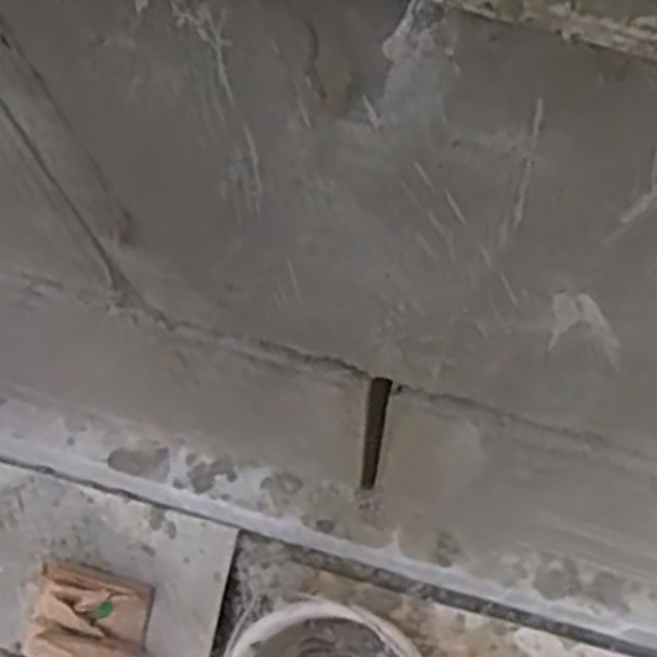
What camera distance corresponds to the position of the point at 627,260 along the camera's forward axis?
39.2 cm

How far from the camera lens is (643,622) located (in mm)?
1024

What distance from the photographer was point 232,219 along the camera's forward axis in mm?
469

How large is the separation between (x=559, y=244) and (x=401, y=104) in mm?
95

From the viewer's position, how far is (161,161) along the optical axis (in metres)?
0.434

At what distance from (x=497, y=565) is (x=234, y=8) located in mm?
841

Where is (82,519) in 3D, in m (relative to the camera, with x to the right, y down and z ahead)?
(-0.306, 0.237, 1.235)

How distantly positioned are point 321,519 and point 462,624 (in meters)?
0.252

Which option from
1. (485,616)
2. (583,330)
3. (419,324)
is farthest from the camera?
(485,616)

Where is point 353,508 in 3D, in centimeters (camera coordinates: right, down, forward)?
(2.7, 19.2, 105.9)

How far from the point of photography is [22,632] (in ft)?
4.040

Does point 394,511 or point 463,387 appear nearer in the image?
point 463,387

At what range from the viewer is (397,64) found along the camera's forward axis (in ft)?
1.040

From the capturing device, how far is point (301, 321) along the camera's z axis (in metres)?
0.578

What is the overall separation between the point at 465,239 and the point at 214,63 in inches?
5.11

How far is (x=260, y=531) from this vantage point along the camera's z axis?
1219 millimetres

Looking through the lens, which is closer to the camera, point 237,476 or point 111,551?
point 237,476

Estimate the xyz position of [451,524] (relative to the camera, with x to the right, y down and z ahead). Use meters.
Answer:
(0.127, 0.203, 1.030)

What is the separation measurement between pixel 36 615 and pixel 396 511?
1.623 ft

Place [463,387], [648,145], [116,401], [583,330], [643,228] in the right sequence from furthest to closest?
[116,401], [463,387], [583,330], [643,228], [648,145]

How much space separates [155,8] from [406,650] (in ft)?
2.767

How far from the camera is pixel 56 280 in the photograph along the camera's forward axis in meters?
0.667

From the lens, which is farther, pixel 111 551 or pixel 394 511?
pixel 111 551
